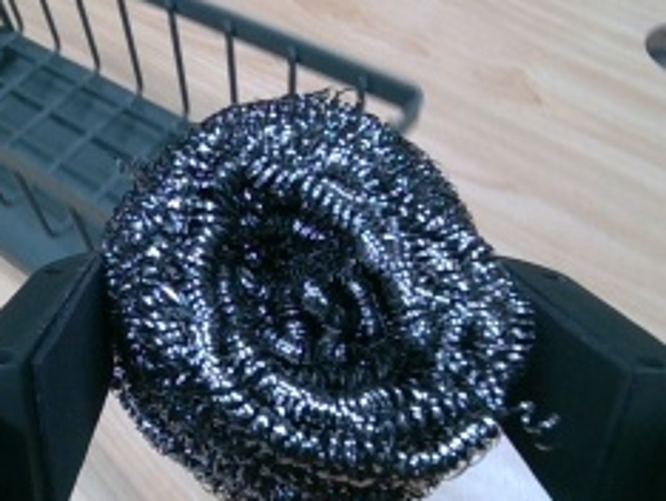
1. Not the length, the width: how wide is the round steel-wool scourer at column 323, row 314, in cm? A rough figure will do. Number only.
5
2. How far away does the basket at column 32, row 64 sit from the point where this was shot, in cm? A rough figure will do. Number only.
32
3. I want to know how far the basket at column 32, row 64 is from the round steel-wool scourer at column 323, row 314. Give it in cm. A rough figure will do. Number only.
29
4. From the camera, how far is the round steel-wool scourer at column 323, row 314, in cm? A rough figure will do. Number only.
8
